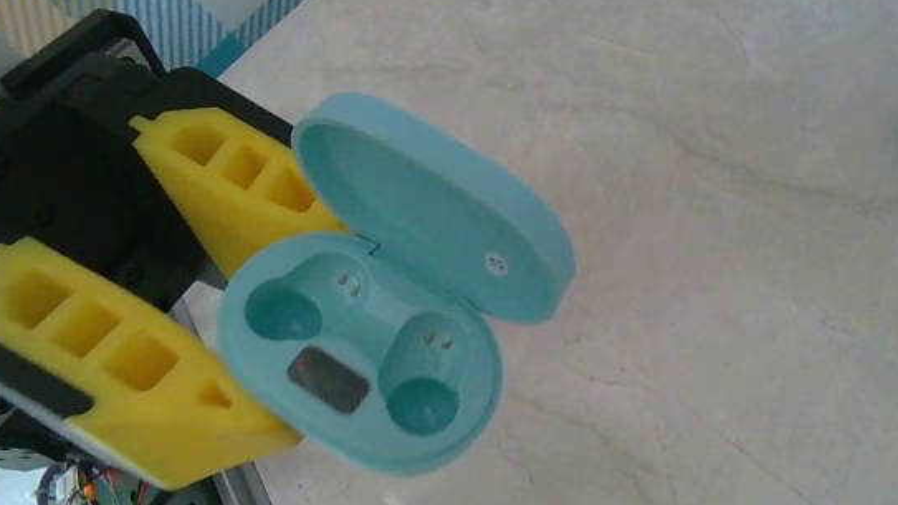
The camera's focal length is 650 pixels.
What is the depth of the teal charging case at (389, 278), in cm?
11.7
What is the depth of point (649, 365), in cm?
36.8
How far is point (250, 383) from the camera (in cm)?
12.0
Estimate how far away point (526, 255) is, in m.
0.110
